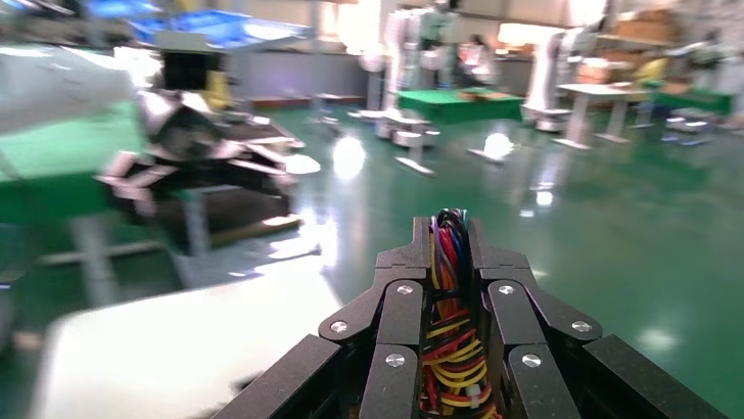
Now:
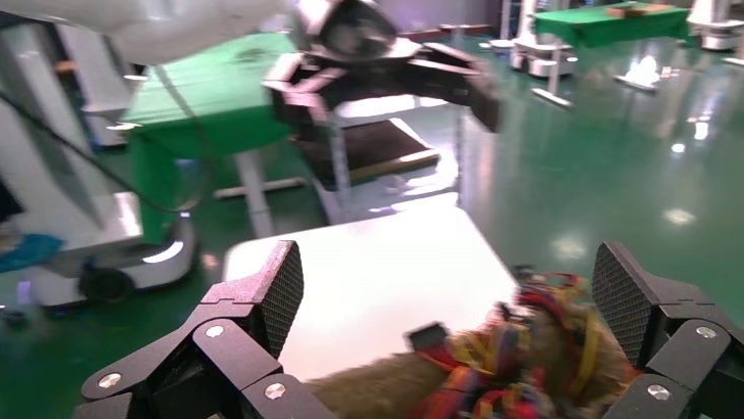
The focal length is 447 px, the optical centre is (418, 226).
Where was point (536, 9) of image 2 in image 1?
[398, 88]
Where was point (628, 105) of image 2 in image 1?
[479, 175]
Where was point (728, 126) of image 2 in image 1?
[563, 194]
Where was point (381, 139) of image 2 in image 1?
[244, 203]
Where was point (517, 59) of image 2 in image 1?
[383, 130]
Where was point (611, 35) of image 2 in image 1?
[463, 114]
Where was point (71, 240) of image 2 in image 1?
out of view
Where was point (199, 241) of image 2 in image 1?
[18, 316]
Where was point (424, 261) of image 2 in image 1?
[277, 323]
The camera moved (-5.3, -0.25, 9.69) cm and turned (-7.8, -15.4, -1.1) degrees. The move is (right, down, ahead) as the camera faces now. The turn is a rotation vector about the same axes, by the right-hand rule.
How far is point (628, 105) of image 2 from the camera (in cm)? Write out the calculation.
Match in image 1: (479, 175)
Lens distortion: small
Corrected for the turn = (479, 175) rotated by (7.8, 15.4, 1.1) degrees = (615, 108)
Parallax in x = 615 - 628 = -13 px
Pixels from centre = 615 - 418 = 197 px
Depth = (focal length × move right - pixels from centre × move ahead) / parallax = (447 × (-5.3) - 197 × 9.69) / (-13) = (-2369.1 - 1908.93) / (-13) = -4278.03 / (-13) = 329.1 cm
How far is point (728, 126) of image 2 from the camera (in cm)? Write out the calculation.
Match in image 1: (563, 194)
Lens distortion: small
Corrected for the turn = (563, 194) rotated by (7.8, 15.4, 1.1) degrees = (719, 127)
Parallax in x = 719 - 728 = -9 px, too small to triangulate
Depth ≈ 295.7 cm
